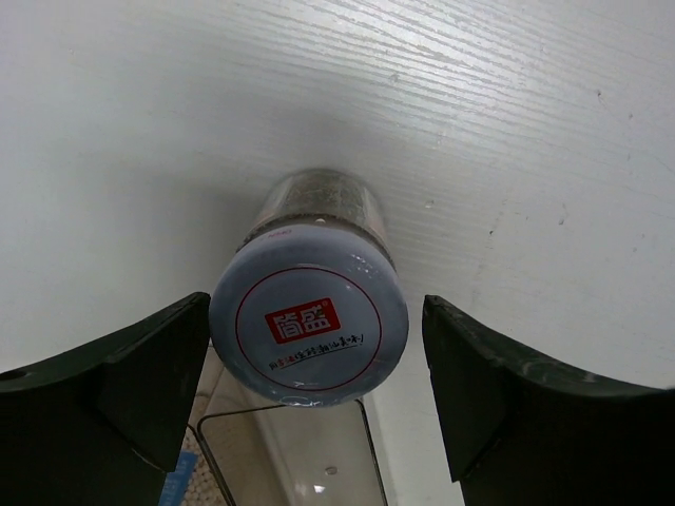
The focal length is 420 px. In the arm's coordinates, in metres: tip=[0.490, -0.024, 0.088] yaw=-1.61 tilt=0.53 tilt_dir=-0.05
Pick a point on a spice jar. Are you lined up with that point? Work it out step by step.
Spice jar: at (322, 206)
Going straight down, the gripper lands at: (314, 303)
Error right in the picture ≈ 0.003 m
Error up in the picture ≈ 0.036 m
Picture right, in the arm's axes = (cos(yaw), sin(yaw)) = (cos(-1.61), sin(-1.61)) = (-0.039, -0.999)
Picture up, in the arm's axes = (-sin(yaw), cos(yaw)) = (0.999, -0.039)
Move = error right * picture right + error up * picture up = 0.003 * (-0.039, -0.999) + 0.036 * (0.999, -0.039) = (0.036, -0.004) m
Target = tip + move = (0.490, -0.024) + (0.036, -0.004) = (0.526, -0.028) m
Length of the move = sqrt(0.036^2 + (-0.004)^2) = 0.036 m
Lined up (within 0.02 m)? 0.036 >= 0.02, so no
